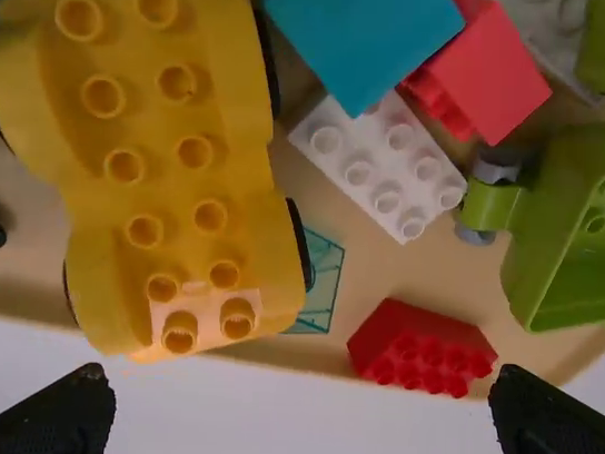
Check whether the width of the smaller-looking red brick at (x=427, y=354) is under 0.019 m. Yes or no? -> no
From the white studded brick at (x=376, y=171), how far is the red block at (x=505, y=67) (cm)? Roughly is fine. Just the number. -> 5
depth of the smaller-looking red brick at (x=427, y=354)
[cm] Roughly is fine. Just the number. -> 19
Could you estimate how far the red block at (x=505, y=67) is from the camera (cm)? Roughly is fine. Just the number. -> 10
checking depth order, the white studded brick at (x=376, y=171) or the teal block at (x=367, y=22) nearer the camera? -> teal block
